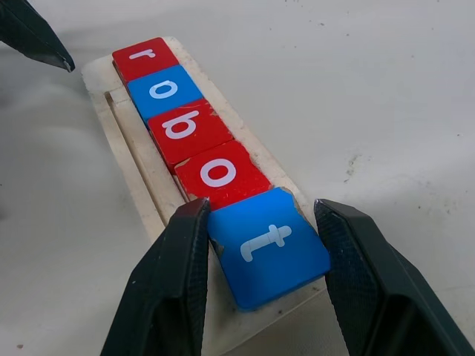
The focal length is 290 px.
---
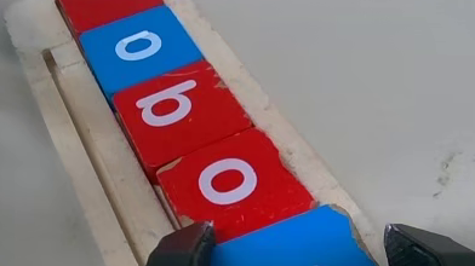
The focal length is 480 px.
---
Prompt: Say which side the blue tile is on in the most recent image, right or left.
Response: left

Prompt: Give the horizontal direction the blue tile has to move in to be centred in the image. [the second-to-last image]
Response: right

